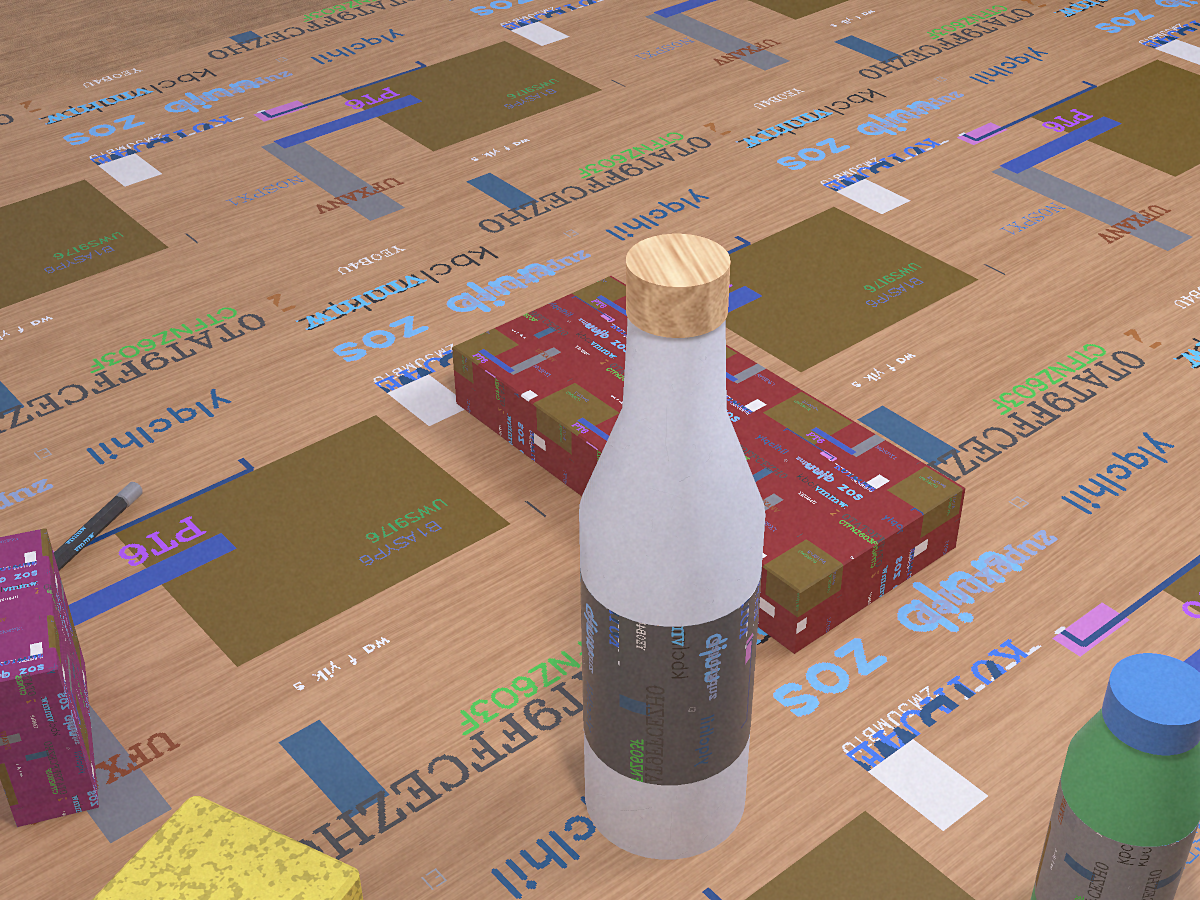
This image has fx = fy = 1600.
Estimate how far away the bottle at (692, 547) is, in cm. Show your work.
True span ≈ 5.8 cm
Edge pixels: (580, 547), (762, 547)
Apparent span = 762 − 580 = 182 px
Depth = focal length × true span ÷ apparent span = 1600 × 5.8 ÷ 182 = 51.0 cm
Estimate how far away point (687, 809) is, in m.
0.559
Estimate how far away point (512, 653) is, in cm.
65.9
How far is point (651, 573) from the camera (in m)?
0.493
